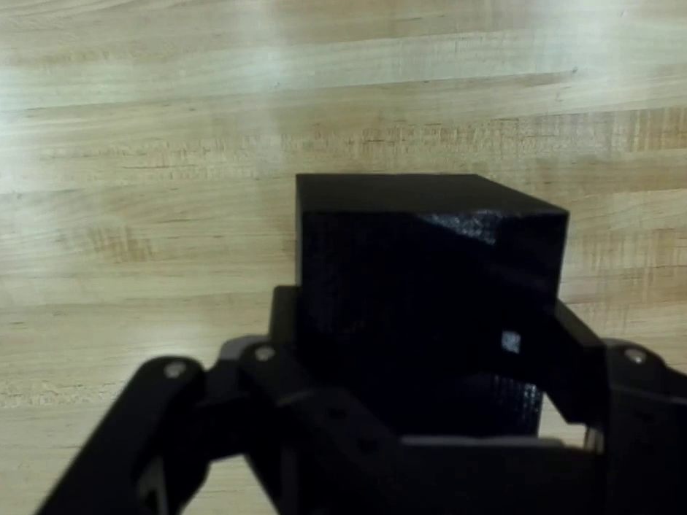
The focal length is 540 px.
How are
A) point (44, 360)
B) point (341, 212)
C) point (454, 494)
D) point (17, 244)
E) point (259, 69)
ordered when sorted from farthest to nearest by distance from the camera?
1. point (44, 360)
2. point (17, 244)
3. point (259, 69)
4. point (341, 212)
5. point (454, 494)

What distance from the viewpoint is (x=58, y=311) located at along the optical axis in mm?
366

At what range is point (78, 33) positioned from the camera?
0.32 m

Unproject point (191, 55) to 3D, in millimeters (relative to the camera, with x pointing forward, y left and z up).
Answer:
(328, 94, 126)

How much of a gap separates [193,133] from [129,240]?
0.281ft

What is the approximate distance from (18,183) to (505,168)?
32.0 centimetres

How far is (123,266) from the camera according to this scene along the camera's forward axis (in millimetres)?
360

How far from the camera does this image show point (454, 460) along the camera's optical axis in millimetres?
91

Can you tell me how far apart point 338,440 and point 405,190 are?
0.10 meters

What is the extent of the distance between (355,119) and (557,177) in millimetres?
138

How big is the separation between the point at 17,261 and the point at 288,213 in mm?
189

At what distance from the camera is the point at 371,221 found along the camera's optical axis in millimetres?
132

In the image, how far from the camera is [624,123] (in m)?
0.35

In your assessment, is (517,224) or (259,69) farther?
(259,69)

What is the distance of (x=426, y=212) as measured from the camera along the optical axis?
13.5cm

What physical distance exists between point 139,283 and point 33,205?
0.280ft

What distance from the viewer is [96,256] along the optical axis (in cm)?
35.7

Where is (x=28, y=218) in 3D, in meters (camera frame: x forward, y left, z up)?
(0.349, 0.211, 0.026)

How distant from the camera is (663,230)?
37.2 centimetres

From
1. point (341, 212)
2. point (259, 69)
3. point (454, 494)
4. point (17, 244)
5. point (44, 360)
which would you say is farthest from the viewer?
point (44, 360)

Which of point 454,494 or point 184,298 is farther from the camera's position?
point 184,298

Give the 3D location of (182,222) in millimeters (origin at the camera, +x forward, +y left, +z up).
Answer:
(354, 108, 24)

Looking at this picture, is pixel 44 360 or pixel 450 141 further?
pixel 44 360
